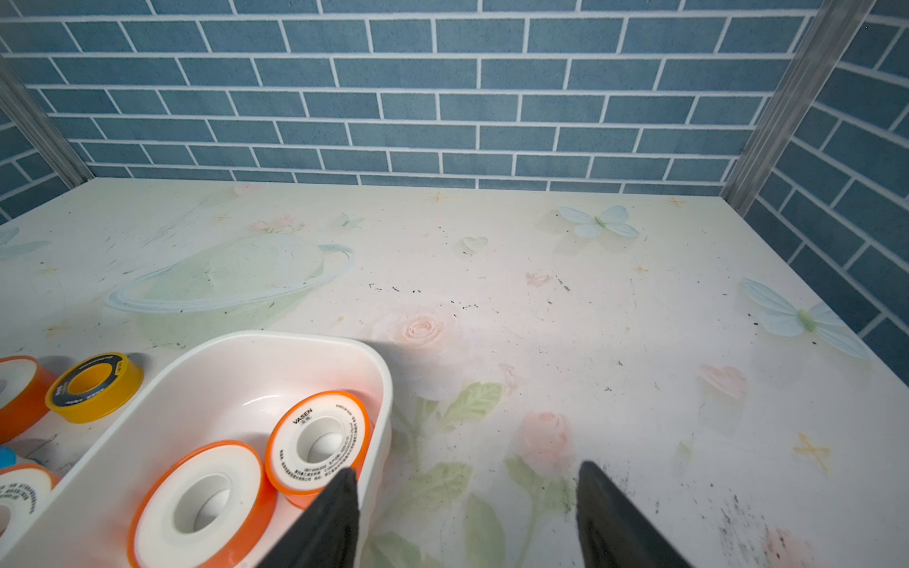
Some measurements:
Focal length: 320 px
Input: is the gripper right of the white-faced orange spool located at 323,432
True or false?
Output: true
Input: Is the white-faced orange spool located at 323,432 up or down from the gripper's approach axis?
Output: down
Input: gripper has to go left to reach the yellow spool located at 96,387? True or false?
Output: true
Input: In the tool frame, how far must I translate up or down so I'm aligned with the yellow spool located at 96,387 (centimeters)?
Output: down: 9.7 centimetres
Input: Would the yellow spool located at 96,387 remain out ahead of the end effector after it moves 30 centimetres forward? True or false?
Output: false
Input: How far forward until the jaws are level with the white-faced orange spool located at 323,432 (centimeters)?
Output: 11.1 centimetres
